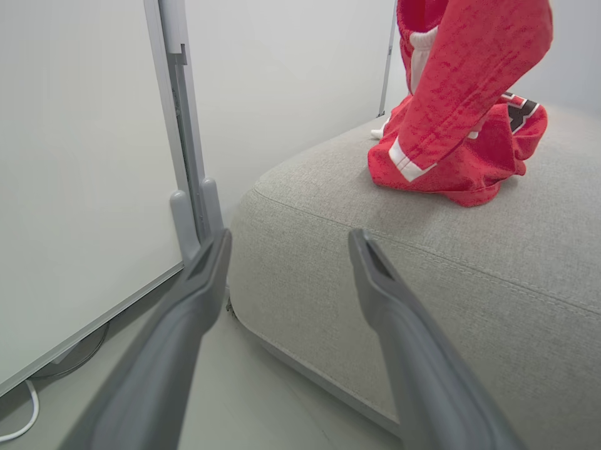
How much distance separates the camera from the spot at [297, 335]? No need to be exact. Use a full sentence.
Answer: The estimated depth of the spot at [297, 335] from the camera is 41 cm.
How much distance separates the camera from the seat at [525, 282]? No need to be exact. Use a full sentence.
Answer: The estimated depth of the seat at [525, 282] from the camera is 25 cm.
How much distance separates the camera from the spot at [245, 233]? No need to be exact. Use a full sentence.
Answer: The estimated depth of the spot at [245, 233] from the camera is 41 cm.
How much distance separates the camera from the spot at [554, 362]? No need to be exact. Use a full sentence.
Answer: The estimated depth of the spot at [554, 362] from the camera is 24 cm.
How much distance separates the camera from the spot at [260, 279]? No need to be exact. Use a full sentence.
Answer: The estimated depth of the spot at [260, 279] from the camera is 41 cm.
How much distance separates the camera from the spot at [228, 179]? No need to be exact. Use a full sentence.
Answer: The estimated depth of the spot at [228, 179] from the camera is 74 cm.
